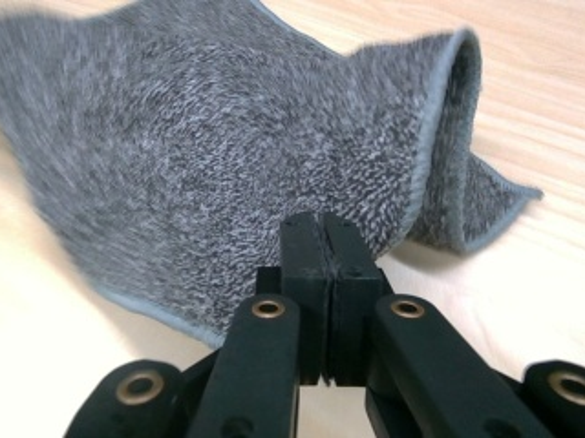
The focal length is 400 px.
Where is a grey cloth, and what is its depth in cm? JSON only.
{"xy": [194, 126], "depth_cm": 20.2}
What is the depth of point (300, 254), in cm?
8.7
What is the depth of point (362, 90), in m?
0.172
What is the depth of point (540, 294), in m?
0.169
